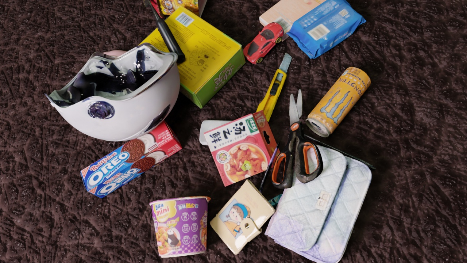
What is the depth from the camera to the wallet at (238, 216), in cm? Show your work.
Edges: (220, 238), (263, 195)
Real size parallel to the image plane: about 11.1 cm
Size in the image = sqrt((263 - 220)^2 + (238 - 195)^2) = 61 px
Focal length: about 330 px
Distance = focal length * real size / size in the image = 330 * 11.1 / 61 = 60.0 cm
